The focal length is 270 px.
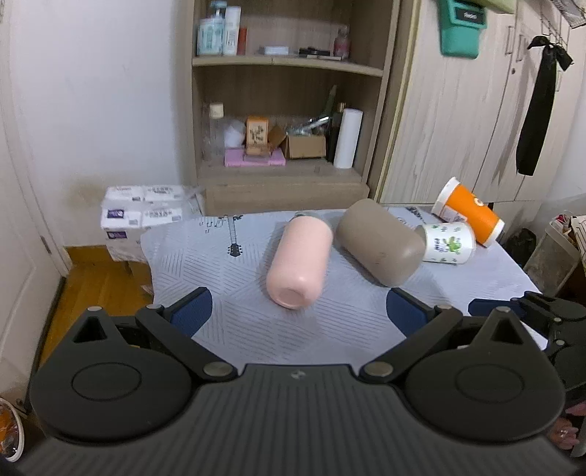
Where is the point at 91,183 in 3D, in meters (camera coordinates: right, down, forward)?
(-0.858, -0.178, 0.897)

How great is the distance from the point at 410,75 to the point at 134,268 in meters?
1.160

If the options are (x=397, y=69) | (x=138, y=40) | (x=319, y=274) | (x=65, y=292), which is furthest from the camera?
(x=65, y=292)

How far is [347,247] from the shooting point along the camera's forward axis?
0.356m

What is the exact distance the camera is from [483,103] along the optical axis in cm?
59.7

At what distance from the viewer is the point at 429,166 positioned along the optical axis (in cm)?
70.5

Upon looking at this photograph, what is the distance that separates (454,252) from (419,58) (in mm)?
468

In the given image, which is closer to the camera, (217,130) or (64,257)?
(217,130)

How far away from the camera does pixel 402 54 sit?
0.526m

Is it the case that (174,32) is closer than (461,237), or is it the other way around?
(461,237)

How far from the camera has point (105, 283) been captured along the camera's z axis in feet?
3.491

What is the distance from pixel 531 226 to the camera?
108.9 centimetres

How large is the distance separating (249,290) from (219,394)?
0.262 meters

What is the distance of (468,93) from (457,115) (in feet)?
0.249

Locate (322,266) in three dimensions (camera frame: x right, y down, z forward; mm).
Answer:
(28, 44, 295)

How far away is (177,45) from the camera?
0.690 m

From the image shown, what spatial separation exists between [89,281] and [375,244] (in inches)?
53.71

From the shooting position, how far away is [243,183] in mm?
687

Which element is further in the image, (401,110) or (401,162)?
(401,162)

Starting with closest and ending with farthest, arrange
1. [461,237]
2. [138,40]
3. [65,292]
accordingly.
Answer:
[461,237] → [138,40] → [65,292]

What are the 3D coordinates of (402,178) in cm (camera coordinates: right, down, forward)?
(29.7, -13.3, 71.5)

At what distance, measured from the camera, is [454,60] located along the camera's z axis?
1.686 ft

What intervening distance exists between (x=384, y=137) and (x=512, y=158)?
22.34 inches
